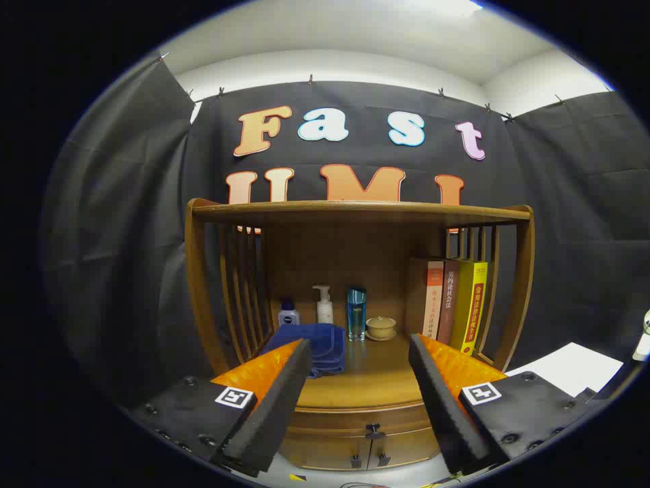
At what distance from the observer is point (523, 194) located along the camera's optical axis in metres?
0.879

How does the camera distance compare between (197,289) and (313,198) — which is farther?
(313,198)

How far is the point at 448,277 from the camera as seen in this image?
0.461 meters

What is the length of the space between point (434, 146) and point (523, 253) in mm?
819

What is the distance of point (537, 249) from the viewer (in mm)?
857

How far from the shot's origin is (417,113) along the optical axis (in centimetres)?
86.9

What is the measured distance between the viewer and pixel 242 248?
0.490 metres

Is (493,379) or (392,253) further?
(392,253)

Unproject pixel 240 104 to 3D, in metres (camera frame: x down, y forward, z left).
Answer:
(-0.843, 0.886, 0.483)

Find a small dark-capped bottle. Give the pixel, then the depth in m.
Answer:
(288, 314), 0.608 m

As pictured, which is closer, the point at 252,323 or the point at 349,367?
the point at 349,367

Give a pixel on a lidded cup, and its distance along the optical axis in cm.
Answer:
(381,328), 55.4 cm

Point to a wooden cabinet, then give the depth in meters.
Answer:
(357, 392), 0.339 meters

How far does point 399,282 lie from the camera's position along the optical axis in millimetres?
642

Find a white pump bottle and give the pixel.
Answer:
(323,305)

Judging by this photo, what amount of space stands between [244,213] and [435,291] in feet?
1.456

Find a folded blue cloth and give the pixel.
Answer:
[315, 346]

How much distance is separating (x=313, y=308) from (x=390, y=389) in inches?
14.54

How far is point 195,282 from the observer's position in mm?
289

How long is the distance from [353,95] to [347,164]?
0.477 meters

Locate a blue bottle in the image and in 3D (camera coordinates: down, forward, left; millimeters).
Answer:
(356, 312), at (220, 587, -84)

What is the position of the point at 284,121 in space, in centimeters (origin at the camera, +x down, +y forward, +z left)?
(-65.5, 88.3, 21.1)

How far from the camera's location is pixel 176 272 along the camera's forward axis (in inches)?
34.59
